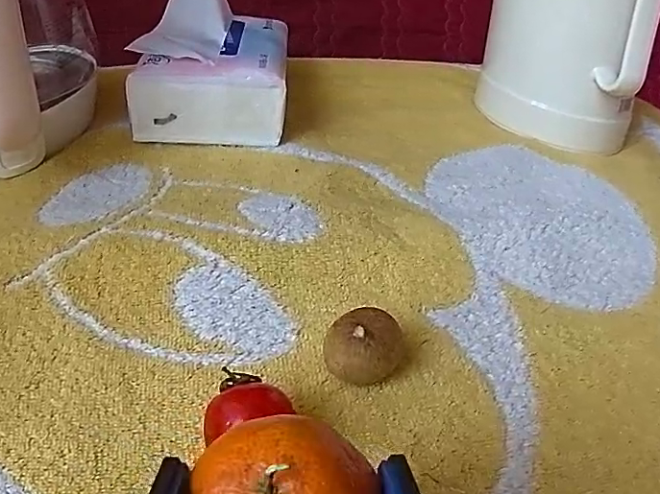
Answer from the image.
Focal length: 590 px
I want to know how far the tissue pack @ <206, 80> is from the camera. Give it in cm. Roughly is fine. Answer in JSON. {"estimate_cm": 31}
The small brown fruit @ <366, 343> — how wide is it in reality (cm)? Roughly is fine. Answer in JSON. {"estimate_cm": 3}
